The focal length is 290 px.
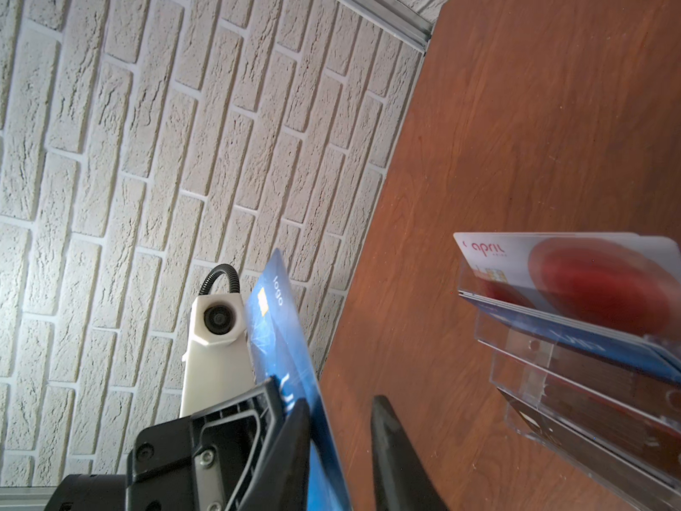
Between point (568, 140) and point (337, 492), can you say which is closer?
point (337, 492)

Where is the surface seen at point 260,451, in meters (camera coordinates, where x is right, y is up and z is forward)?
(-0.033, -0.074, 0.118)

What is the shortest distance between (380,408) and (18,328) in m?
0.687

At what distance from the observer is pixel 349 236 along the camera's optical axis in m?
0.630

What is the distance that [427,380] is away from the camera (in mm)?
320

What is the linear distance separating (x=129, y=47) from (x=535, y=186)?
59.0 cm

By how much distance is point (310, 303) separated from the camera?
0.640 meters

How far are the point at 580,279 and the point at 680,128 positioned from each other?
147 millimetres

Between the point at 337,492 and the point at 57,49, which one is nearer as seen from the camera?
the point at 337,492

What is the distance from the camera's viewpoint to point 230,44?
0.479 m

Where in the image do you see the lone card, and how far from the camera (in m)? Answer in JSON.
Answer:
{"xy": [285, 337], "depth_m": 0.112}

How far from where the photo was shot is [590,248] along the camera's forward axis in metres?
0.107

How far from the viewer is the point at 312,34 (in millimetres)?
515

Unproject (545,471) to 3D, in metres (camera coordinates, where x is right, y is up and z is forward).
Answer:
(0.140, -0.138, 0.200)

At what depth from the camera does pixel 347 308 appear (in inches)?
21.73

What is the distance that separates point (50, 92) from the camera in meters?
0.424

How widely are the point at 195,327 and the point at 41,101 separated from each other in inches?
19.50

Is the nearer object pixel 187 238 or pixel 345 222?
pixel 187 238
